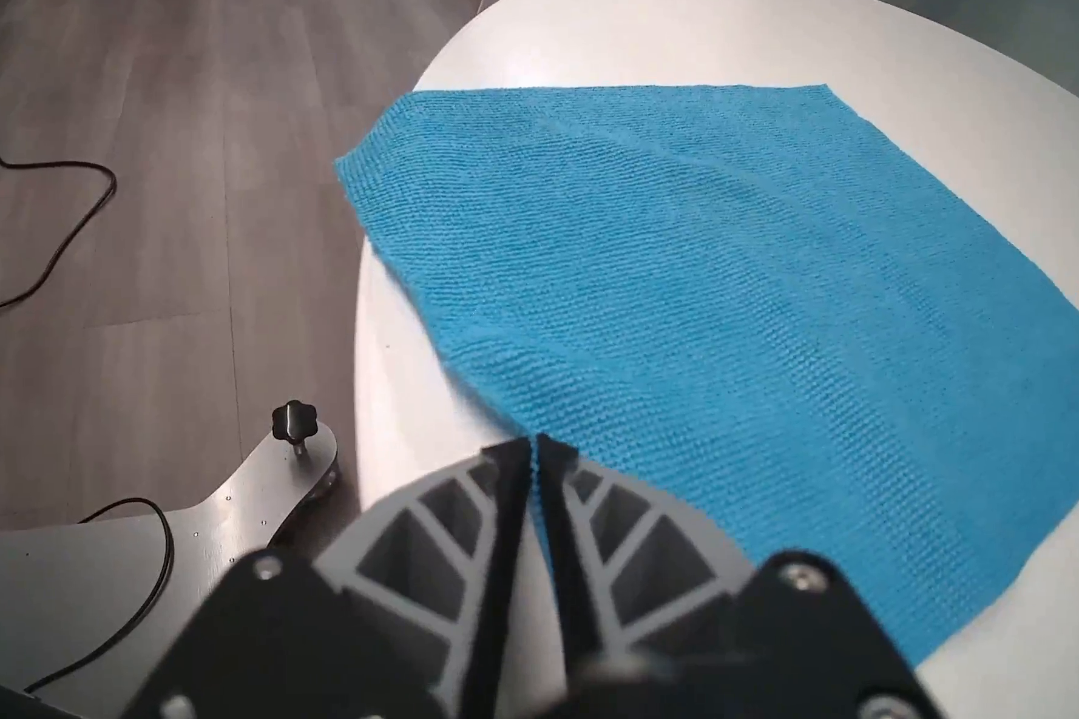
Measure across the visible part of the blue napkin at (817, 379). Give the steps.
Real size ≈ 24.2 cm
Edge pixels: (472, 91), (1028, 556)
Apparent size = sqrt((1028 - 472)^2 + (556 - 91)^2) = 725 px
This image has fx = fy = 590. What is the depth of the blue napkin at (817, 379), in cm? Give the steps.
Depth = focal length * real size / apparent size = 590 * 24.2 / 725 = 19.7 cm
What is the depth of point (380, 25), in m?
2.01
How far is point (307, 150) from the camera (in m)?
1.44
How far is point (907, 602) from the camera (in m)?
0.12
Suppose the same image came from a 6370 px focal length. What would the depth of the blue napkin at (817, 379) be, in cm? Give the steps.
Depth = focal length * real size / apparent size = 6370 * 24.2 / 725 = 212.6 cm
